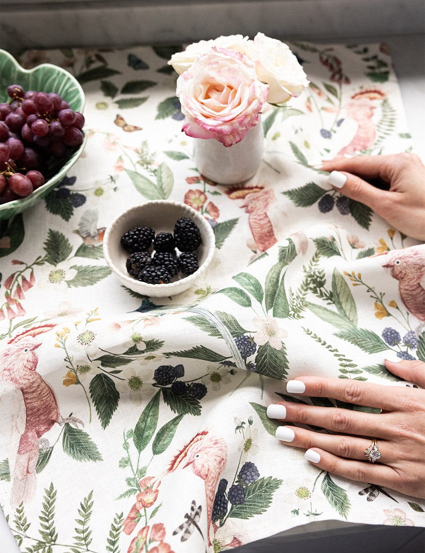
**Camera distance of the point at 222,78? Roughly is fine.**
59 cm

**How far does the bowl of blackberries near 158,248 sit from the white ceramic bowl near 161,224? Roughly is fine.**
4 cm

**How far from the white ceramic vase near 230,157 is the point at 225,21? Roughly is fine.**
20 cm

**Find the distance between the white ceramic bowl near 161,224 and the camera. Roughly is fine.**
65 cm

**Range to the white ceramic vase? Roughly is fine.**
64 cm

